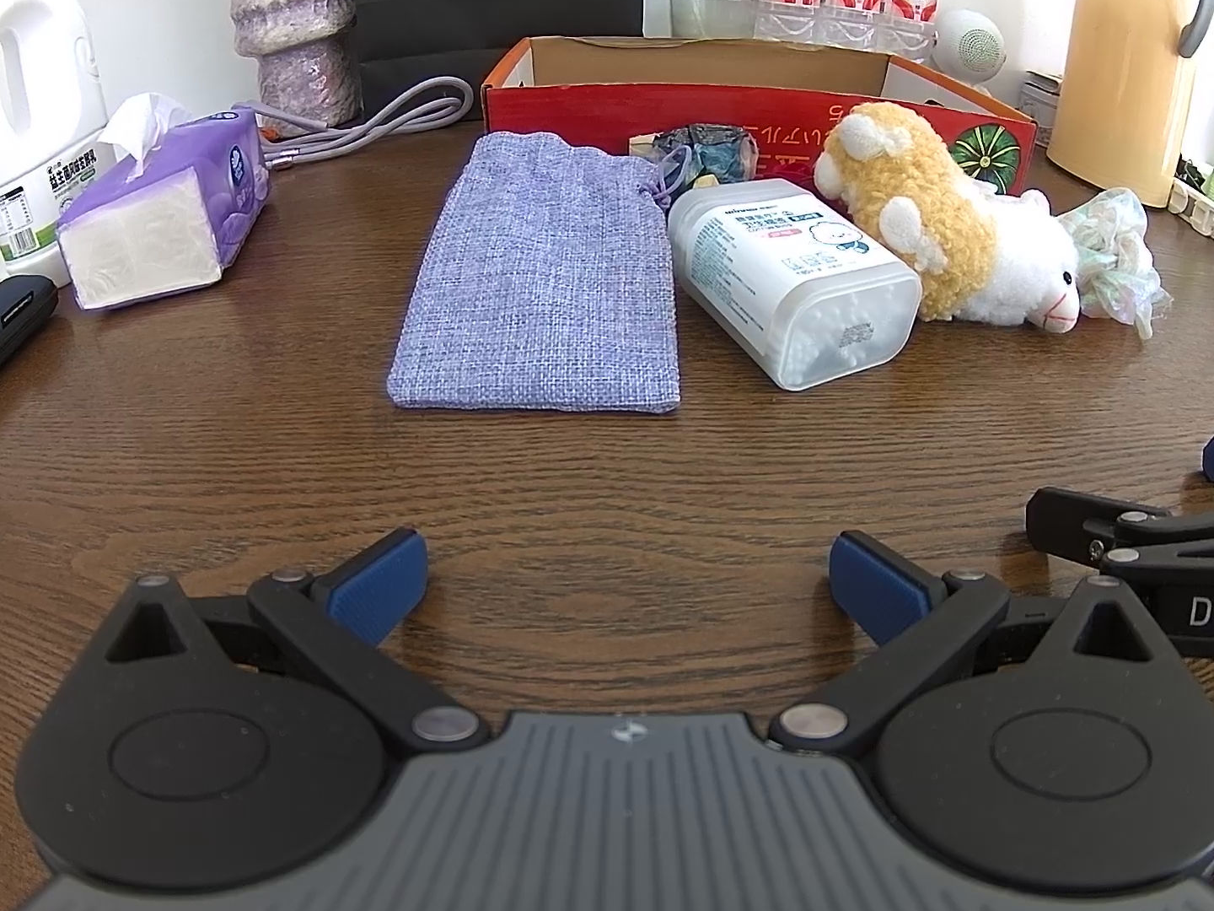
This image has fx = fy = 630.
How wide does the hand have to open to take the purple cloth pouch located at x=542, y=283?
9.4 cm
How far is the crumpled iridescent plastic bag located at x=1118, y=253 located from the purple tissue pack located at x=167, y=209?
46.0 cm
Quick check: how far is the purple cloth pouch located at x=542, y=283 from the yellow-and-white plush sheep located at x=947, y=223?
14.9 cm
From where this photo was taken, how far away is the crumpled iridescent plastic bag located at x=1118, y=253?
22.8 cm
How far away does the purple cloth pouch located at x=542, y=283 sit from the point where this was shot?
21.6 cm
